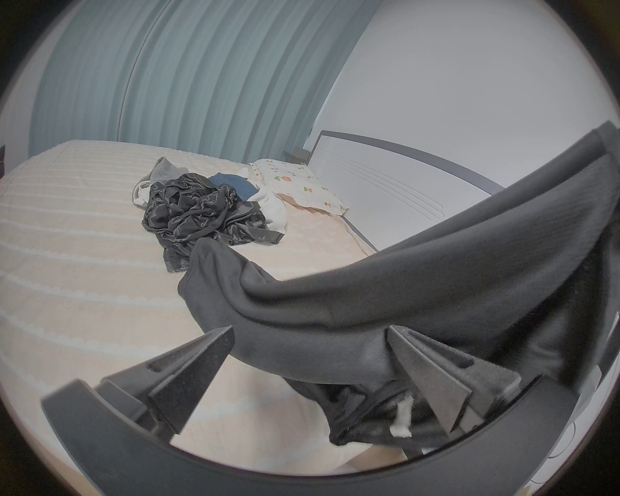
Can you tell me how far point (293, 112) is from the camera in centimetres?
128.2

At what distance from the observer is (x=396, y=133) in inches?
24.60

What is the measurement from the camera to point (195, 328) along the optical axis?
0.634 ft

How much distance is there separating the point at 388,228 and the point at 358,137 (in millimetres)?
580

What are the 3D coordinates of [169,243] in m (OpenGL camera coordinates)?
(-0.275, 0.008, -0.273)

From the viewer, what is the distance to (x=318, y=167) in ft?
3.700

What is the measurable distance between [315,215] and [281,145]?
3.768 ft

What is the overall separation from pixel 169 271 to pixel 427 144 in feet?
2.855

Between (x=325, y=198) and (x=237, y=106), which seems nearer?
(x=325, y=198)

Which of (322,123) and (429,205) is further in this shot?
(322,123)

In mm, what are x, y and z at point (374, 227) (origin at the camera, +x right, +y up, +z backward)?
(279, 86, -681)

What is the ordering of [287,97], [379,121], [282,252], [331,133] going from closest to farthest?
1. [282,252]
2. [379,121]
3. [331,133]
4. [287,97]

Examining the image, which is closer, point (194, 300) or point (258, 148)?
point (194, 300)

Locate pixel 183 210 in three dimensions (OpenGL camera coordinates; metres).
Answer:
(-0.271, 0.081, -0.304)

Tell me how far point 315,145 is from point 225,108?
0.818m

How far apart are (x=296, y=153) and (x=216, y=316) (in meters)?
1.532

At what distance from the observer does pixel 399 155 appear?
599 mm

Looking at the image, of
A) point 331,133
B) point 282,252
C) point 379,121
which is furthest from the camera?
point 331,133

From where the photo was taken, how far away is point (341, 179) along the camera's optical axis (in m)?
0.904

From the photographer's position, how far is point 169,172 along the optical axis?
1.151ft

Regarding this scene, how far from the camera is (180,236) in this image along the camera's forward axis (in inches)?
11.05

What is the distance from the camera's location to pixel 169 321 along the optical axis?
0.182 meters

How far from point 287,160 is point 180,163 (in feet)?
3.279
